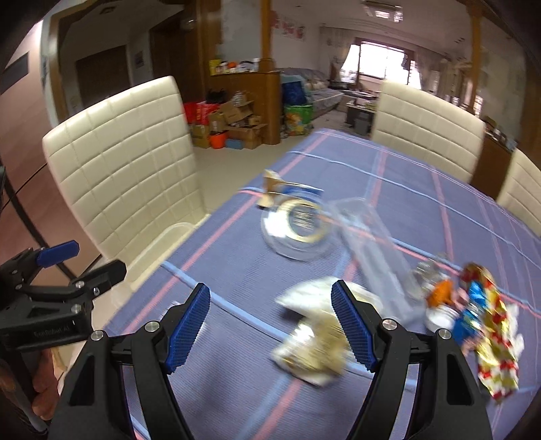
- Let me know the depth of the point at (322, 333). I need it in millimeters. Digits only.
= 138
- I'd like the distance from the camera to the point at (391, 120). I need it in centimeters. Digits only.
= 51.7
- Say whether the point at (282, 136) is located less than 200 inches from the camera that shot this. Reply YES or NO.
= YES.
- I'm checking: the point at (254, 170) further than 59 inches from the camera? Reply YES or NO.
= YES.
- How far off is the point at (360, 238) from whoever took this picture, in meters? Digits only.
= 0.249
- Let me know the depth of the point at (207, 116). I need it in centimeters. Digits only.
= 205.8
